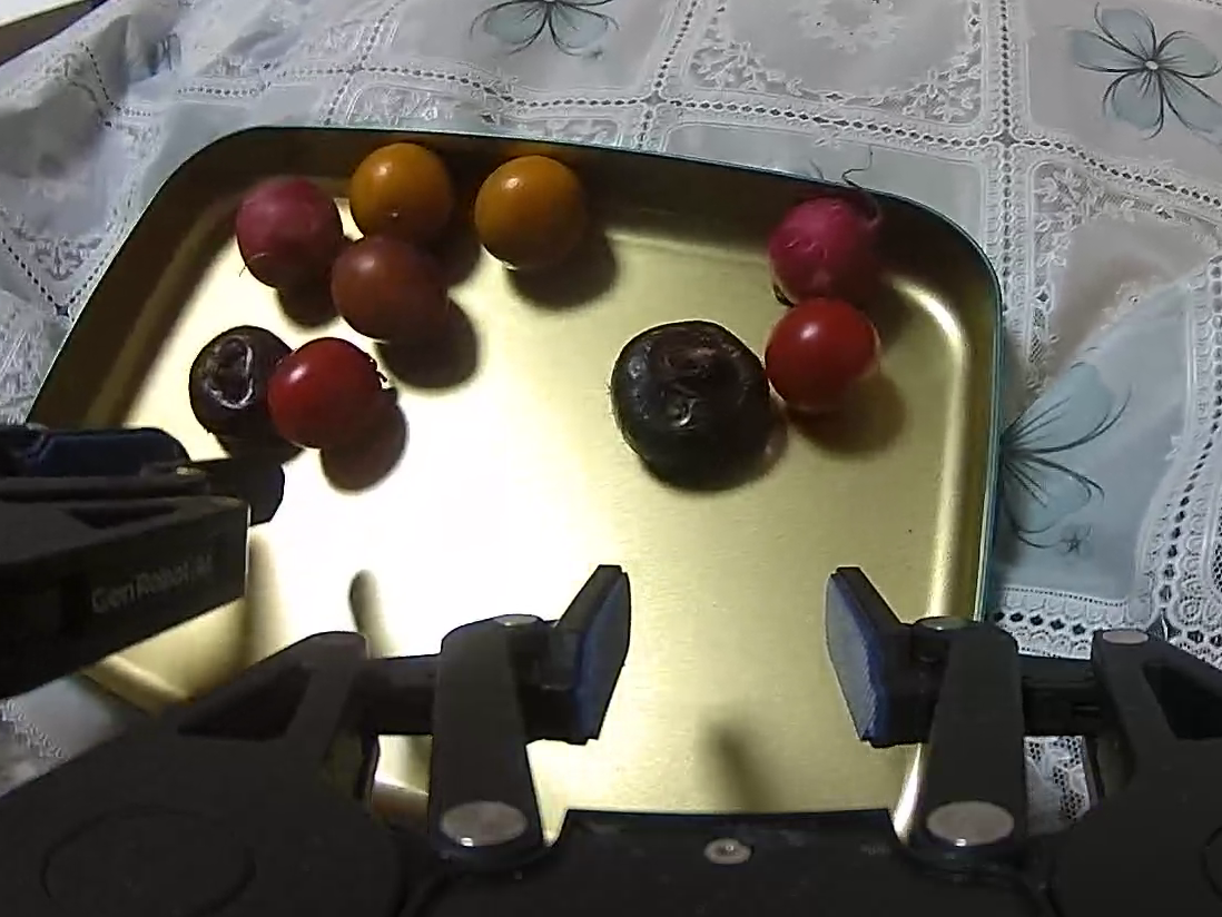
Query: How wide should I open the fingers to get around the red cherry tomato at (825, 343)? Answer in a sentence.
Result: A gripper closing on the red cherry tomato at (825, 343) needs an opening of about 3.3 centimeters.
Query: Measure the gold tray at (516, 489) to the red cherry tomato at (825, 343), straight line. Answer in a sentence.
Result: As the crow flies, the gold tray at (516, 489) to the red cherry tomato at (825, 343) is 10.1 centimeters.
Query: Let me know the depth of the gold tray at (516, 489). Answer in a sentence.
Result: The distance from the camera to the gold tray at (516, 489) is 24.3 centimeters.
